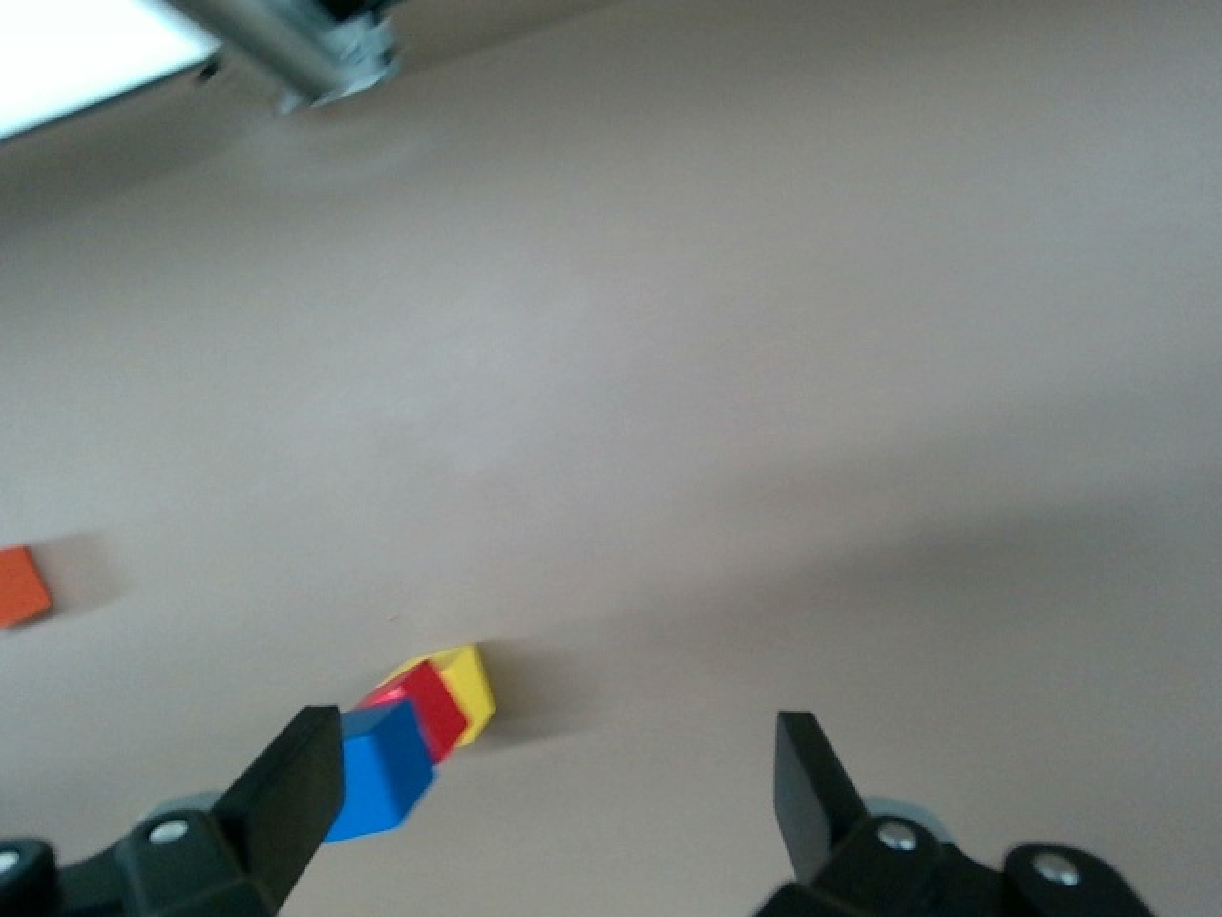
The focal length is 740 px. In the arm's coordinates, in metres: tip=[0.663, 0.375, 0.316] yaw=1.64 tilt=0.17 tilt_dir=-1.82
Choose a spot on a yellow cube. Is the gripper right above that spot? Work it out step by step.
Yellow cube: at (461, 667)
Where the gripper would land: (671, 523)
Gap right in the picture ≈ -0.135 m
Gap up in the picture ≈ -0.093 m
Picture right, in the arm's axes = (cos(yaw), sin(yaw)) = (cos(1.64), sin(1.64)) = (-0.069, 0.998)
Picture up, in the arm's axes = (-sin(yaw), cos(yaw)) = (-0.998, -0.069)
Move = gap right × picture right + gap up × picture up = -0.135 × (-0.069, 0.998) + (-0.093) × (-0.998, -0.069) = (0.102, -0.128) m
Goal = tip + move = (0.663, 0.375) + (0.102, -0.128) = (0.765, 0.247) m
Length of the move = √(0.102² + (-0.128)²) = 0.164 m
Lined up (within 0.02 m)? 0.164 ≥ 0.02, so no
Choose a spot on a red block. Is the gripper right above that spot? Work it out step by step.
Red block: at (443, 721)
Where the gripper would land: (671, 523)
Gap right in the picture ≈ -0.128 m
Gap up in the picture ≈ -0.107 m
Picture right, in the arm's axes = (cos(yaw), sin(yaw)) = (cos(1.64), sin(1.64)) = (-0.069, 0.998)
Picture up, in the arm's axes = (-sin(yaw), cos(yaw)) = (-0.998, -0.069)
Move = gap right × picture right + gap up × picture up = -0.128 × (-0.069, 0.998) + (-0.107) × (-0.998, -0.069) = (0.116, -0.120) m
Goal = tip + move = (0.663, 0.375) + (0.116, -0.120) = (0.779, 0.255) m
Length of the move = √(0.116² + (-0.120)²) = 0.167 m
Lined up (within 0.02 m)? 0.167 ≥ 0.02, so no
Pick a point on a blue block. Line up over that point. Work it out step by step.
Blue block: at (388, 768)
Where the gripper would land: (671, 523)
Gap right in the picture ≈ -0.127 m
Gap up in the picture ≈ -0.101 m
Picture right, in the arm's axes = (cos(yaw), sin(yaw)) = (cos(1.64), sin(1.64)) = (-0.069, 0.998)
Picture up, in the arm's axes = (-sin(yaw), cos(yaw)) = (-0.998, -0.069)
Move = gap right × picture right + gap up × picture up = -0.127 × (-0.069, 0.998) + (-0.101) × (-0.998, -0.069) = (0.110, -0.120) m
Goal = tip + move = (0.663, 0.375) + (0.110, -0.120) = (0.773, 0.255) m
Length of the move = √(0.110² + (-0.120)²) = 0.163 m
Already lined up (within 0.02 m)? 0.163 ≥ 0.02, so no
